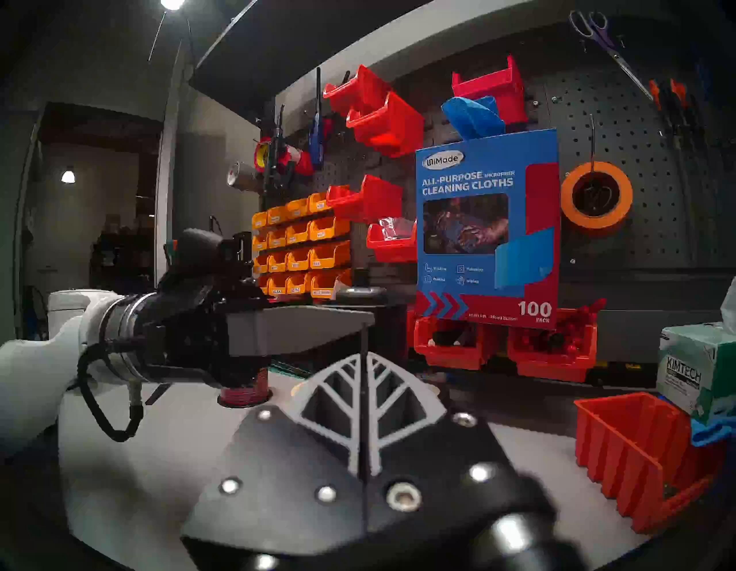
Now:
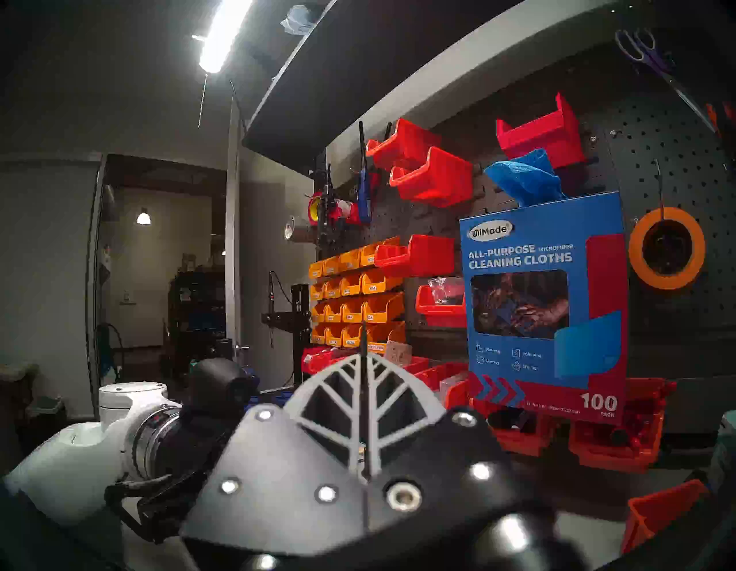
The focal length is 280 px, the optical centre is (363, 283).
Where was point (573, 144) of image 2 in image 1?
[518, 102]
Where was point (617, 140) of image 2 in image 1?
[557, 106]
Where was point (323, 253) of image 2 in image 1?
[266, 204]
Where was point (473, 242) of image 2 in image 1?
[427, 170]
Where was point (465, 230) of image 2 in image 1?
[420, 159]
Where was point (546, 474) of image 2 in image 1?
[483, 397]
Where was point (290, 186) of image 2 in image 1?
[232, 138]
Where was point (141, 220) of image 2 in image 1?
[65, 178]
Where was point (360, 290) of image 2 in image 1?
[307, 237]
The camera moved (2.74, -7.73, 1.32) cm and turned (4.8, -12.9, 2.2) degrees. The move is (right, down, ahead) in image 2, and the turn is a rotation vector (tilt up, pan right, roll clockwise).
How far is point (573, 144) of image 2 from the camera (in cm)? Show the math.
Same point in image 1: (518, 102)
Lens distortion: too large to triangulate
Estimated depth ≈ 36.0 cm
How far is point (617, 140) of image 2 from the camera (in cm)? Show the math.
Same point in image 1: (557, 106)
Lens distortion: too large to triangulate
Estimated depth ≈ 36.4 cm
